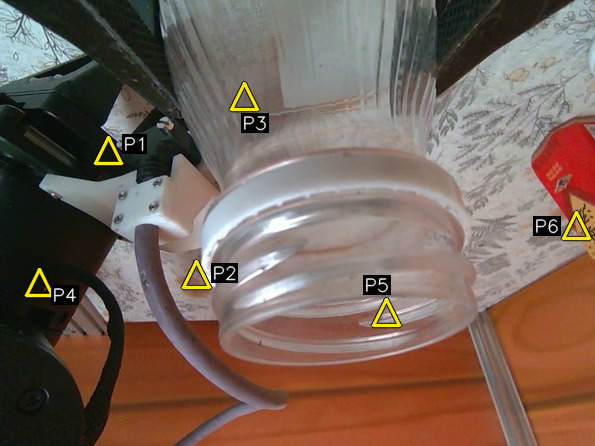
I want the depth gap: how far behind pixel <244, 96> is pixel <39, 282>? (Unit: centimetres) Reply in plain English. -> Roughly 7.2 centimetres farther from the camera.
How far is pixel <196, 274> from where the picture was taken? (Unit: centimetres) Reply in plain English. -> About 47.5 centimetres from the camera.
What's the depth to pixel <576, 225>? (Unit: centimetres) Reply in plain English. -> The camera is 28.6 centimetres from pixel <576, 225>.
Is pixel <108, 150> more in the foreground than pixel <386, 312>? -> No.
